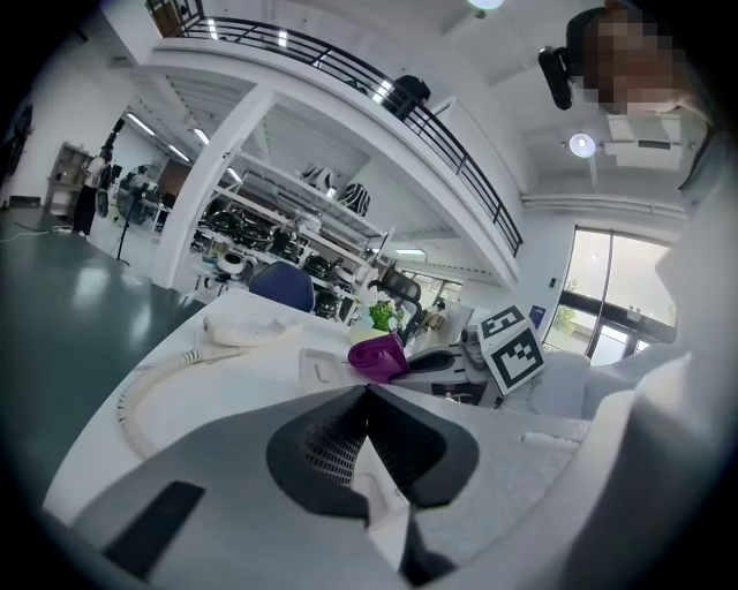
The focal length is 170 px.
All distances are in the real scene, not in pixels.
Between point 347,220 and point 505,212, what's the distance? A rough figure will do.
3.2 m
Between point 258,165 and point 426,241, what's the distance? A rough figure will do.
3.3 m
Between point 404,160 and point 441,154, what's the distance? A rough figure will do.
1.0 m
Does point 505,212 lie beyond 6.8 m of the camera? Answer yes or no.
no
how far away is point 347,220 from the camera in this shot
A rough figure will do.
2.1 m
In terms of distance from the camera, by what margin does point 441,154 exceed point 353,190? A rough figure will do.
0.3 m
